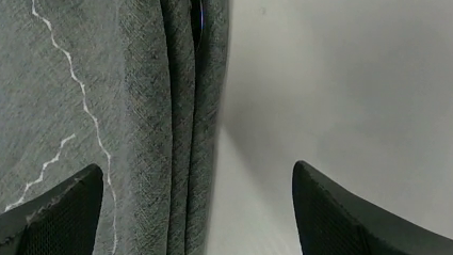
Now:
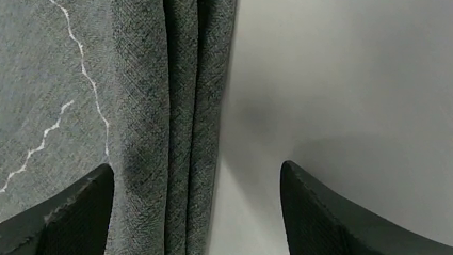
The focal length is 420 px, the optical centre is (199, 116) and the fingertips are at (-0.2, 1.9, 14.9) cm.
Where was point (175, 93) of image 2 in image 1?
[177, 127]
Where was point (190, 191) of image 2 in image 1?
[188, 214]
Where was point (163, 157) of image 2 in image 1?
[167, 183]
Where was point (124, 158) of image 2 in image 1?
[133, 184]
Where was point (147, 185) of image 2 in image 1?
[154, 207]
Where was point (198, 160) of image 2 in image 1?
[195, 186]
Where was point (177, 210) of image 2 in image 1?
[177, 231]
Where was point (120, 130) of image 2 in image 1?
[130, 160]
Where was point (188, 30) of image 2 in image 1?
[187, 73]
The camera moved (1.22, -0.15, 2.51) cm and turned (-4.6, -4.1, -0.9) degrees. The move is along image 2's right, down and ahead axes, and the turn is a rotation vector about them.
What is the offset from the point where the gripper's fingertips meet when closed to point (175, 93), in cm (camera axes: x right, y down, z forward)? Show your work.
Same point in image 1: (177, 127)
Lens distortion: small
Corrected for the turn = (177, 127) rotated by (4.6, 4.1, 0.9) degrees = (207, 93)
Parallax in x = 207 - 175 = 32 px
Pixels from centre = 207 - 199 = 8 px
Depth = (focal length * move right - pixels from centre * move ahead) / parallax = (420 * 1.22 - 8 * 2.51) / 32 = (512.4 - 20.08) / 32 = 492.32 / 32 = 15.4 cm
Right of the camera = (x - centre x) * depth / focal length = (175 - 199) * 15.4 / 420 = -0.9 cm
Down from the camera = (y - centre y) * depth / focal length = (93 - 116) * 15.4 / 420 = -0.8 cm
Offset = (right, down, depth) - fingertips = (-0.9, -0.8, 15.4) - (-0.2, 1.9, 14.9) = (-0.7, -2.7, 0.5) cm
Between the fingers? no
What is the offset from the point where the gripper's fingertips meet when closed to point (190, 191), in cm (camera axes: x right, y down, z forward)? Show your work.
Same point in image 1: (188, 214)
Lens distortion: small
Corrected for the turn = (188, 214) rotated by (4.6, 4.1, 0.9) degrees = (217, 179)
Parallax in x = 217 - 190 = 27 px
Pixels from centre = 217 - 199 = 18 px
Depth = (focal length * move right - pixels from centre * move ahead) / parallax = (420 * 1.22 - 18 * 2.51) / 27 = (512.4 - 45.18) / 27 = 467.22 / 27 = 17.3 cm
Right of the camera = (x - centre x) * depth / focal length = (190 - 199) * 17.3 / 420 = -0.4 cm
Down from the camera = (y - centre y) * depth / focal length = (191 - 116) * 17.3 / 420 = 3.1 cm
Offset = (right, down, depth) - fingertips = (-0.4, 3.1, 17.3) - (-0.2, 1.9, 14.9) = (-0.2, 1.2, 2.4) cm
Between the fingers? no
